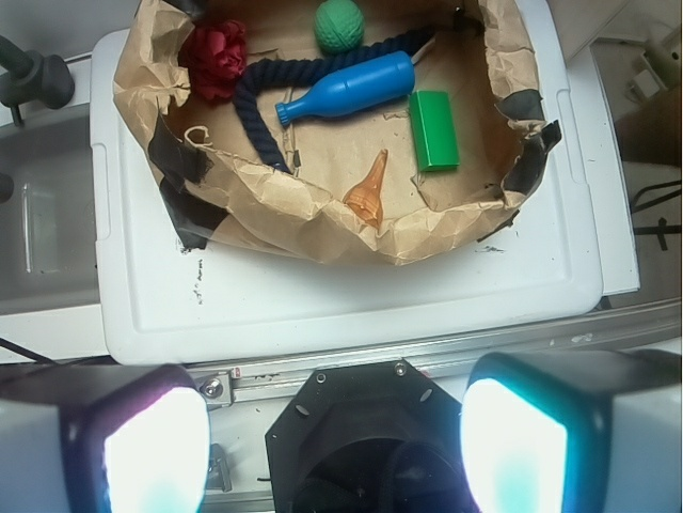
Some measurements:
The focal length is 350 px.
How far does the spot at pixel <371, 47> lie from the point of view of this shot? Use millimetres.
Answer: That's 278 millimetres.
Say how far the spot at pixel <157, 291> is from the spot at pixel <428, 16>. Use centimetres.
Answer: I get 32.1 centimetres.
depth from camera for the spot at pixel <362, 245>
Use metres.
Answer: It's about 0.168 metres away.
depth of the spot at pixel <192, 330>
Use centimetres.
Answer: Roughly 27.8 centimetres from the viewpoint.
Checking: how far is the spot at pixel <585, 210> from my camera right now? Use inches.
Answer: Roughly 11.3 inches.
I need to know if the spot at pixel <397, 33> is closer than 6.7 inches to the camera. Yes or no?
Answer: no
